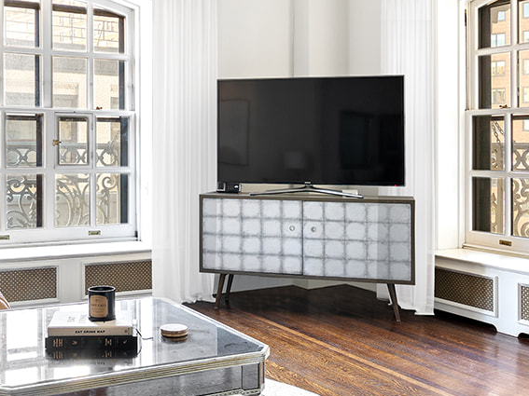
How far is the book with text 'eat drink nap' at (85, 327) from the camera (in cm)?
251.4
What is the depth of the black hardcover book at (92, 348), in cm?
246.5
